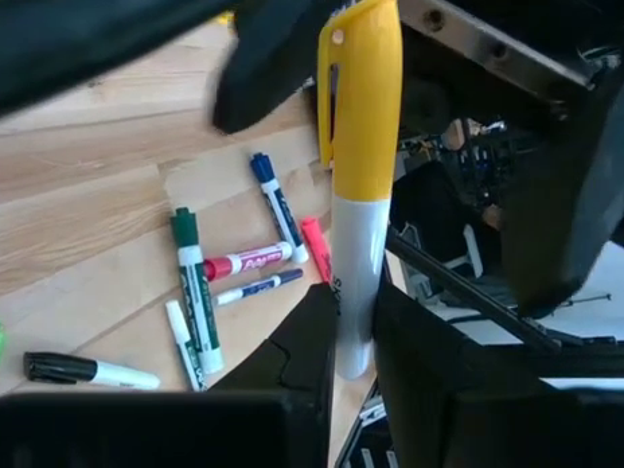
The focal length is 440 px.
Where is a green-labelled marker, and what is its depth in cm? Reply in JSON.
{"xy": [183, 221], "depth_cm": 31.7}
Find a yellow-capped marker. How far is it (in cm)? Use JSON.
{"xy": [359, 36], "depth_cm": 7.7}
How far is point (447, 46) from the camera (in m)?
0.13
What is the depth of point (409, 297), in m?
0.10
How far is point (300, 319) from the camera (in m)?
0.08
